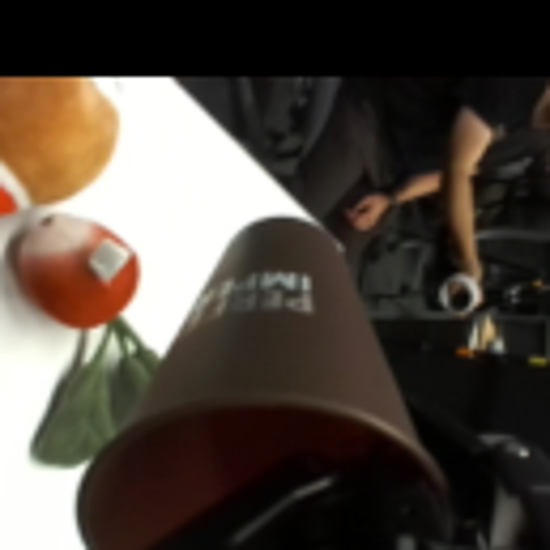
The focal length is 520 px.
The surface at <159, 168> sits 510 millimetres from the camera.
The surface at <257, 198> sits 638 millimetres from the camera.
The surface at <70, 334> sits 421 millimetres from the camera.
The surface at <57, 385> sits 408 millimetres from the camera.
The surface at <112, 270> sits 354 millimetres from the camera.
The surface at <104, 104> sits 363 millimetres from the camera.
Seen from the camera, the surface at <104, 351> lies at a depth of 424 millimetres.
Measured in 3D, the distance from the surface at <112, 270> to the surface at <104, 104> is 107 millimetres.
